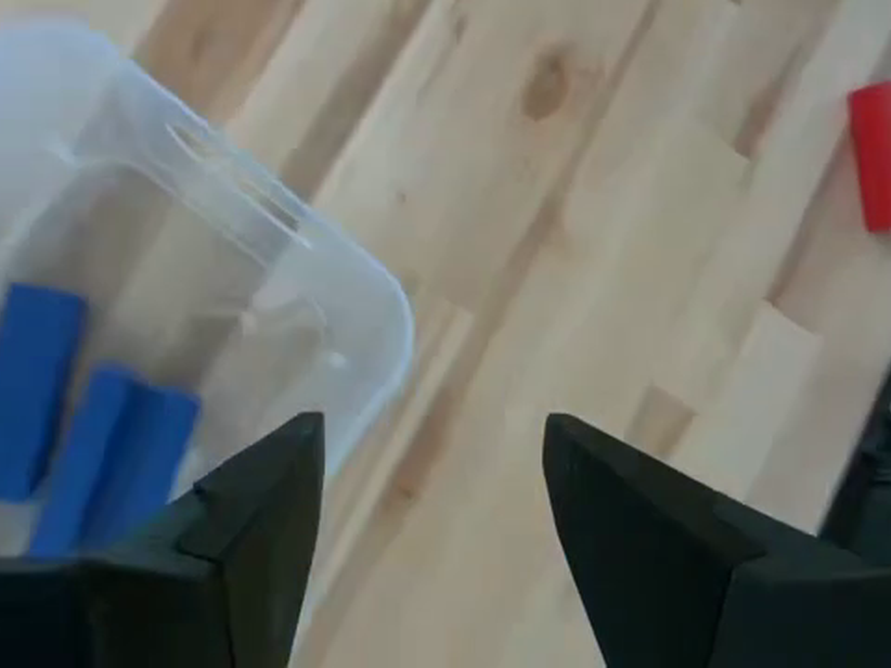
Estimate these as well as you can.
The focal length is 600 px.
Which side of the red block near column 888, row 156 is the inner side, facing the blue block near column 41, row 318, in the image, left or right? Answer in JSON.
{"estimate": "left"}
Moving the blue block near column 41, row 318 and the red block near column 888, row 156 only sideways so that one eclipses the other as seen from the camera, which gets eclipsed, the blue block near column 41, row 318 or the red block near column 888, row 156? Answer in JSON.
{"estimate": "the red block"}
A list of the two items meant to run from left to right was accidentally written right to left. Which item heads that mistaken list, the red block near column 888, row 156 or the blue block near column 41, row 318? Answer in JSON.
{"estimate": "the red block"}
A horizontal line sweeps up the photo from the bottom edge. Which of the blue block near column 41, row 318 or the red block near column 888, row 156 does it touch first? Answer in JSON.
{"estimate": "the blue block"}
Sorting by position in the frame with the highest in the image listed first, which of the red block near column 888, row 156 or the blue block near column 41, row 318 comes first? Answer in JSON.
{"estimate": "the red block"}
